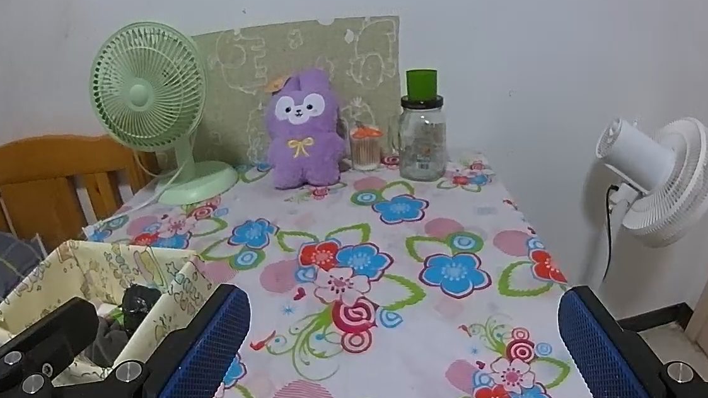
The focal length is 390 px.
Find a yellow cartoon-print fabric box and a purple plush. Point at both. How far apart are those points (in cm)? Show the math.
Yellow cartoon-print fabric box: at (99, 272), depth ≈ 31.4 cm
Purple plush: at (306, 148), depth ≈ 64.5 cm
Difference across the image ≈ 22.3 cm
Depth difference = 64.5 − 31.4 = 33.1 cm
Straight-line distance = √(difference across the image² + depth difference²) = √(22.3² + 33.1²) = 39.9 cm
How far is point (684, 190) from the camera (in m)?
0.576
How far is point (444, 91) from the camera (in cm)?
76.2
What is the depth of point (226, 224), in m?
0.548
